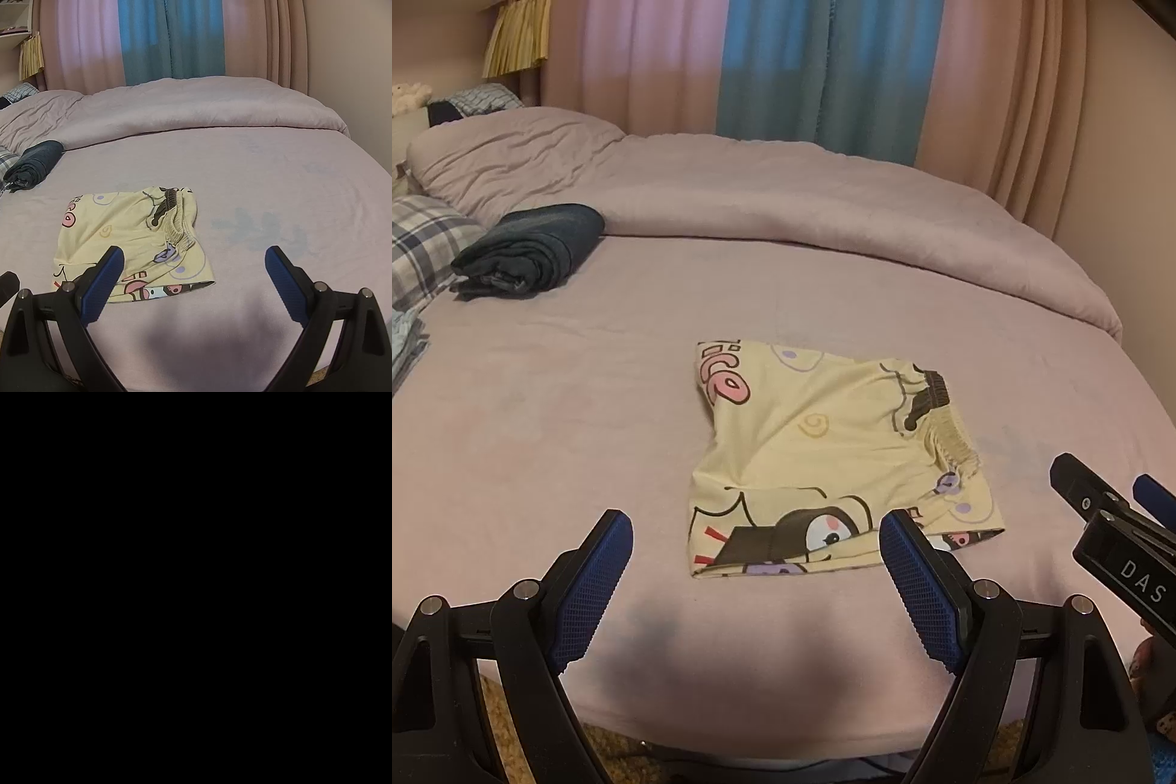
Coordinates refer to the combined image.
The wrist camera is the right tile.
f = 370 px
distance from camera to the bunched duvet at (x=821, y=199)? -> 0.62m
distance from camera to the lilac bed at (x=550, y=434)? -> 0.27m
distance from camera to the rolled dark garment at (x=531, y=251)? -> 0.41m
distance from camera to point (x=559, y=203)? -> 0.56m
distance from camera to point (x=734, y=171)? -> 0.80m
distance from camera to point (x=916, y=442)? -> 0.31m
